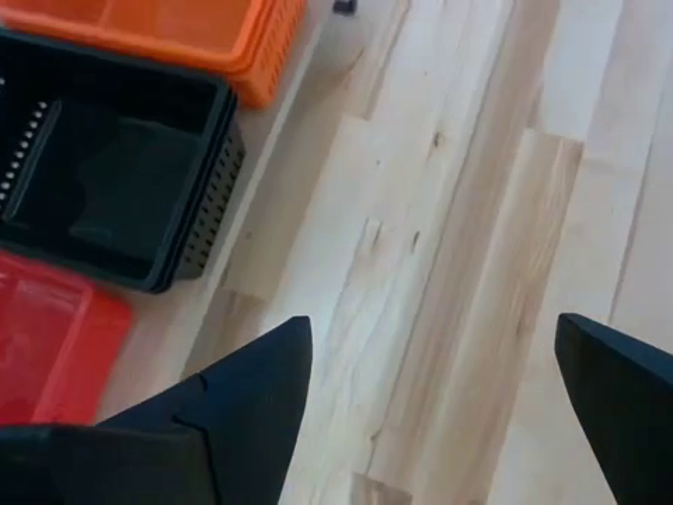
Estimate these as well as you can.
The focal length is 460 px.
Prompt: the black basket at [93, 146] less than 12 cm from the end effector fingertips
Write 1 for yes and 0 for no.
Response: 0

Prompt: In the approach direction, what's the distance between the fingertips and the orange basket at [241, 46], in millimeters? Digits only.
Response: 155

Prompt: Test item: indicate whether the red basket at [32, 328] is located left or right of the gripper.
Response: left

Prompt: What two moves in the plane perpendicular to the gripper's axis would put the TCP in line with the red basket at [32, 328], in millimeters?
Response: left: 230, then down: 80

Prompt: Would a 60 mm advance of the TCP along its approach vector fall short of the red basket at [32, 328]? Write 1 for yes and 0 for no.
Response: 1

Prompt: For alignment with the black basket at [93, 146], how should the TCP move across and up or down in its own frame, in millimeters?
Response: left: 201, then up: 24

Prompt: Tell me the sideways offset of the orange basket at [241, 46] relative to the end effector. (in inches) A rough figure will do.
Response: left: 3

